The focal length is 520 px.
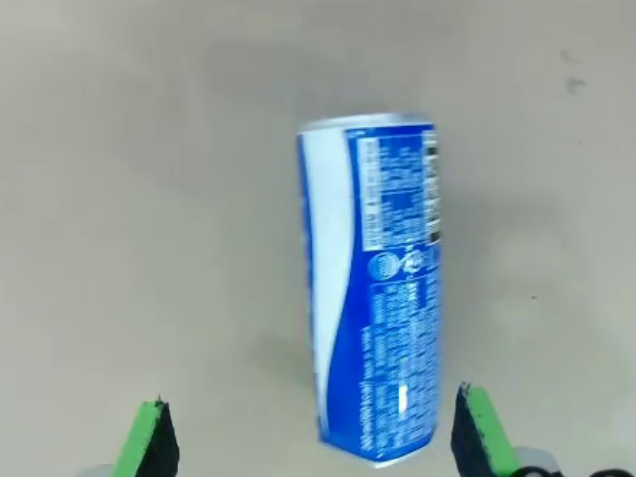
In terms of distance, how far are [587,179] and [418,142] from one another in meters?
0.093

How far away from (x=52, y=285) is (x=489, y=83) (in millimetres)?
237

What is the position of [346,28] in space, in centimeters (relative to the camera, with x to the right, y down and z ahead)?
(1.3, -9.0, 21.7)

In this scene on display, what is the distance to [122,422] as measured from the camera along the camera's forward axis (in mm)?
272

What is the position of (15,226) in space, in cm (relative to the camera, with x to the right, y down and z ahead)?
(-16.3, -0.7, 25.6)

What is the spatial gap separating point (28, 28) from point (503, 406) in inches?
12.08

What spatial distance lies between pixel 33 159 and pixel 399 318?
197mm

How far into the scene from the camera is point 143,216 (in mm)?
245

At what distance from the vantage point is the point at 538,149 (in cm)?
21.6

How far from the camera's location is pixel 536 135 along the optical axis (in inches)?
8.48

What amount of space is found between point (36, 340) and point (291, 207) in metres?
0.166

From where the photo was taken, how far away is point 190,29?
8.85 inches

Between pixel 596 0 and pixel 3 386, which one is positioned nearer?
pixel 596 0

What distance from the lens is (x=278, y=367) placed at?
0.252 metres

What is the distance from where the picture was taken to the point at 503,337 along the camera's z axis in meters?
0.235

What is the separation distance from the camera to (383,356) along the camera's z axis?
193mm

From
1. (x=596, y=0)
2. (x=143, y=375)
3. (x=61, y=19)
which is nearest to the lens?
(x=596, y=0)

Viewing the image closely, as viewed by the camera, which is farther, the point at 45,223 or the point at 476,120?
the point at 45,223

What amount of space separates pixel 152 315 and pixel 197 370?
3.6 cm

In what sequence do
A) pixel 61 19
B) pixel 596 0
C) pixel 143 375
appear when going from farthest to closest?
pixel 143 375 > pixel 61 19 > pixel 596 0

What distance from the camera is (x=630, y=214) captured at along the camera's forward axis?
0.216 m

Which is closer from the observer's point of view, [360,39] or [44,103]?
[360,39]

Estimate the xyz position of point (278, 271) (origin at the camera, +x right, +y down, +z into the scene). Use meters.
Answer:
(-0.018, 0.015, 0.242)
